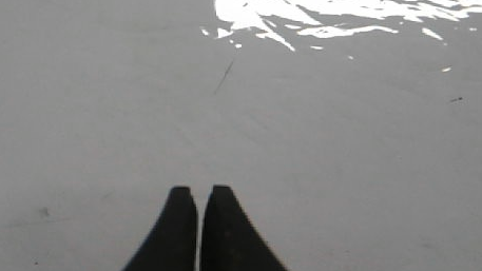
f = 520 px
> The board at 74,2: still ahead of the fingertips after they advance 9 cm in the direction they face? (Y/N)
Y.
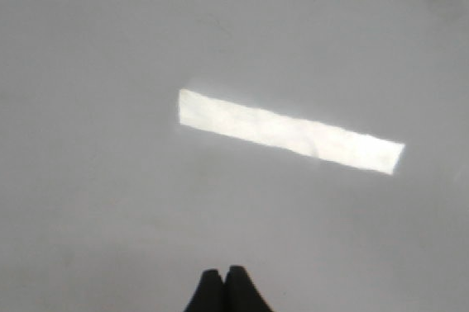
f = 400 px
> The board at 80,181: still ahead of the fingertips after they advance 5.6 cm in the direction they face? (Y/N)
Y.
